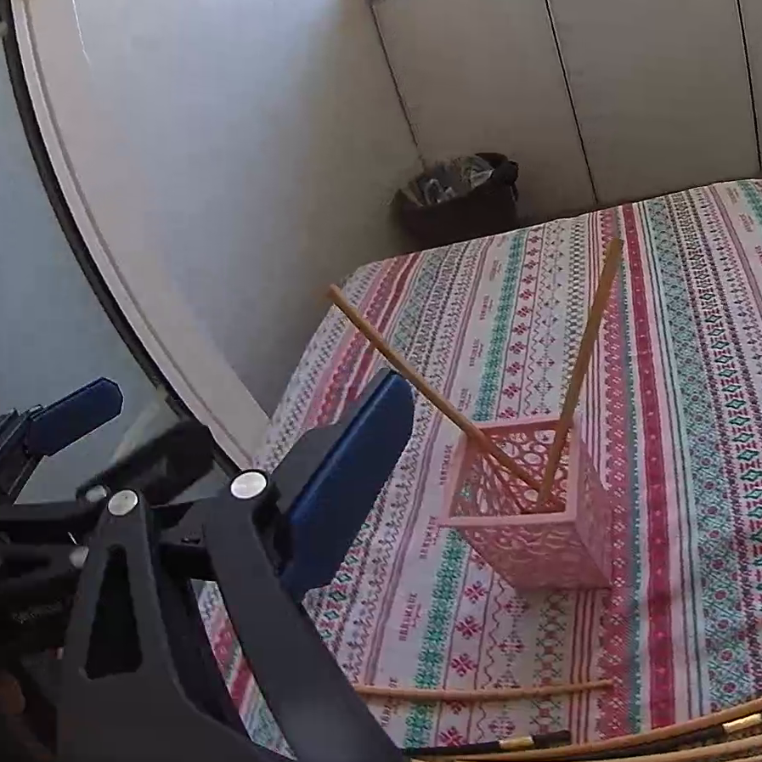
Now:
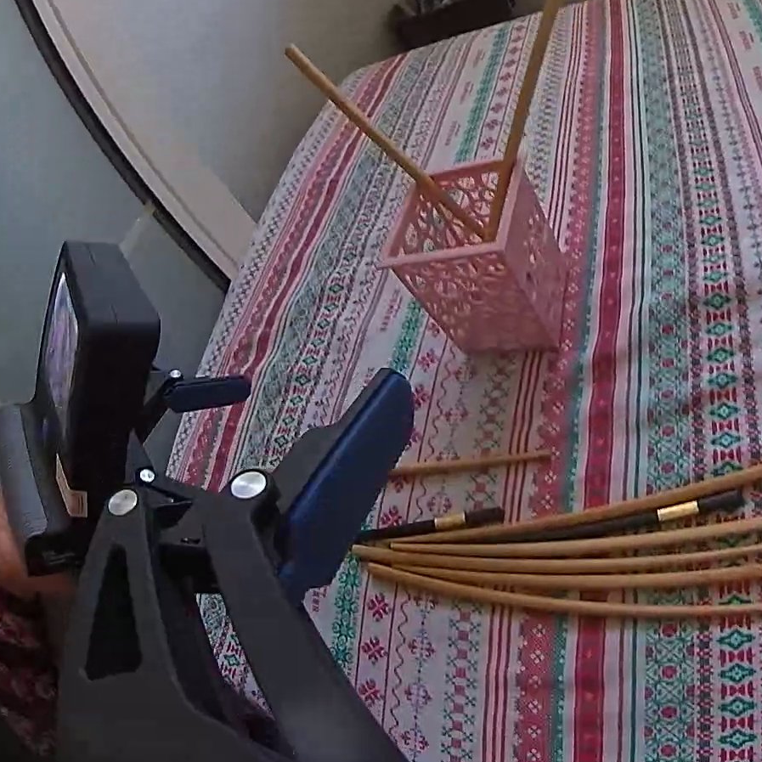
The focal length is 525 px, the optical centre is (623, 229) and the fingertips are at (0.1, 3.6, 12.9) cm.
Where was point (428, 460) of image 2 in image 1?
[486, 687]
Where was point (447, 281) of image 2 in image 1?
[509, 537]
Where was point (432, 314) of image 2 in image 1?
[483, 554]
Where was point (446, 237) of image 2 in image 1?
[494, 483]
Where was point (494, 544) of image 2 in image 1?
out of view
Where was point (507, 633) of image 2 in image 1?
out of view
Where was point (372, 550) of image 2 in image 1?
out of view
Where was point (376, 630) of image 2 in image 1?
out of view
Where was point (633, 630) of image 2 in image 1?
out of view
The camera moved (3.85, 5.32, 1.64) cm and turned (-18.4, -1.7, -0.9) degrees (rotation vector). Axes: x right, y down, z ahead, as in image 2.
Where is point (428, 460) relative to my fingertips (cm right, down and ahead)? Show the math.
In image 1: (486, 687)
Lens distortion: too large to triangulate
Depth ≈ 27.8 cm
Right of the camera ≈ -11.7 cm
Down from the camera ≈ 13.9 cm
Offset = (right, down, depth) - fingertips = (-11.7, 13.9, 27.8) - (0.1, 3.6, 12.9) = (-11.8, 10.3, 14.9) cm
Between the fingers? no
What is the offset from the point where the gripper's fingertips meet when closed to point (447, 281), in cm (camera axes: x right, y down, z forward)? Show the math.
In image 1: (509, 537)
Lens distortion: too large to triangulate
Depth ≈ 26.7 cm
Right of the camera ≈ -9.4 cm
Down from the camera ≈ 2.8 cm
Offset = (right, down, depth) - fingertips = (-9.4, 2.8, 26.7) - (0.1, 3.6, 12.9) = (-9.5, -0.8, 13.8) cm
Between the fingers? no
